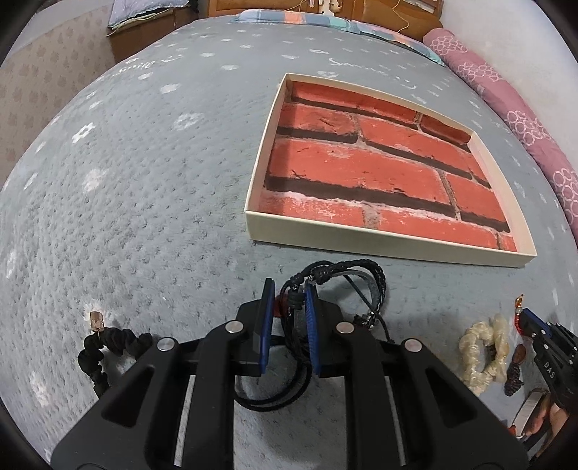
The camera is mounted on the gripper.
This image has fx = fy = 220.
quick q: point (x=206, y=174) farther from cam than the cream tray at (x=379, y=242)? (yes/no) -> yes
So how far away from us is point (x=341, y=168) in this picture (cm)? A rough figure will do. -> 20 cm or so.
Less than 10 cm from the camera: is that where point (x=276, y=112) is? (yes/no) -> no
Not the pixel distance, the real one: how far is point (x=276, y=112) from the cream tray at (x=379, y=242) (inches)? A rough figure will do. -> It comes to 7 in.
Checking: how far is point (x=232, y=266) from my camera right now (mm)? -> Looks like 146 mm.
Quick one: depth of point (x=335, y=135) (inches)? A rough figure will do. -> It's roughly 9 in from the lens.
